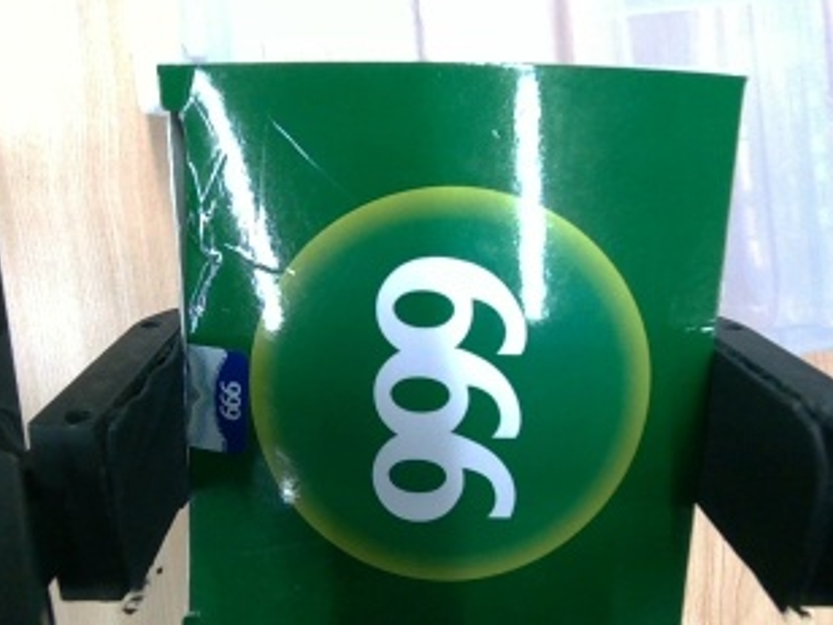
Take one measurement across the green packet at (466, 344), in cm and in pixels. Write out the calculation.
Physical size ≈ 7.0 cm
Endpoints: (187, 344), (709, 344)
Apparent size = 709 - 187 = 522 px
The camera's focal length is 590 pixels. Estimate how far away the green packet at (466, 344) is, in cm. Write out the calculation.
Distance from the camera = focal length × physical size / apparent size = 590 × 7.0 / 522 = 7.9 cm
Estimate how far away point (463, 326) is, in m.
0.076
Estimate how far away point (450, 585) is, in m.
0.083
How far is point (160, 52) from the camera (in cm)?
27.9
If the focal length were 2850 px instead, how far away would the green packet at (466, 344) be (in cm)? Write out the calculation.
Distance from the camera = focal length × physical size / apparent size = 2850 × 7.0 / 522 = 38.2 cm
